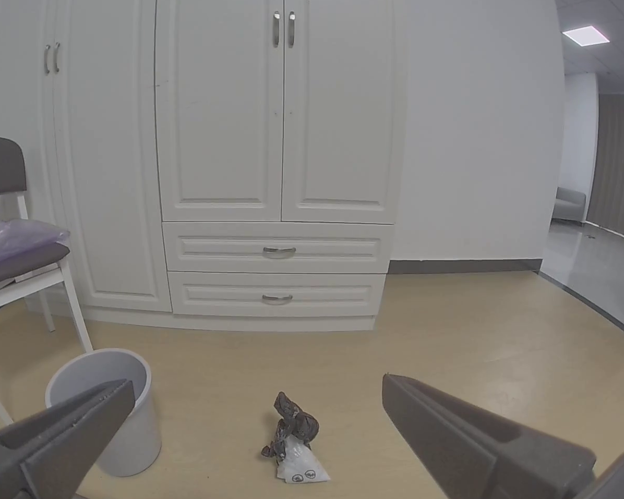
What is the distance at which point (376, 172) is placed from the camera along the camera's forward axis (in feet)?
2.861

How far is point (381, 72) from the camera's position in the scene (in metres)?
0.763

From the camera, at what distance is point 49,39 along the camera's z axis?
487 mm

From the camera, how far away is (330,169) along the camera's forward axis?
84.3cm

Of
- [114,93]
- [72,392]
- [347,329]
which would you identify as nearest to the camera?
[72,392]

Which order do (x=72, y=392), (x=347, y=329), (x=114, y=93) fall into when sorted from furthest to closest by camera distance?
(x=347, y=329) > (x=114, y=93) > (x=72, y=392)

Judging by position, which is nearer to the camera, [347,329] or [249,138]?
[249,138]

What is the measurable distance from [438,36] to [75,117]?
180.8cm

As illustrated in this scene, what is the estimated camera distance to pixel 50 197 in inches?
26.81

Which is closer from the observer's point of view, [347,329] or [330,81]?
[330,81]

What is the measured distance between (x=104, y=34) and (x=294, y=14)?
61.1cm

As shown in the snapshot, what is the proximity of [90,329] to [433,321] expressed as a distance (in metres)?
1.494

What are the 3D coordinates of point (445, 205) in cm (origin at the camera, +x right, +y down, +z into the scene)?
(81.9, -26.0, 161.1)

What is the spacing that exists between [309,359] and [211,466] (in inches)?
19.12

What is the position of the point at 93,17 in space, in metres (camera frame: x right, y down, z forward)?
(-0.660, -0.771, 0.512)

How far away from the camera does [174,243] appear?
2.732 ft

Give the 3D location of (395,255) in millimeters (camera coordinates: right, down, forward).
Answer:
(515, 38, 1668)

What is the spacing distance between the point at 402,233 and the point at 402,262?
0.181m

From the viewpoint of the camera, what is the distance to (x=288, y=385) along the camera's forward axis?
2.583 ft

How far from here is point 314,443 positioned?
0.606 meters

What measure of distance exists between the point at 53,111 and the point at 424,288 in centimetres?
190.6

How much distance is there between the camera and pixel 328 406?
0.727 meters
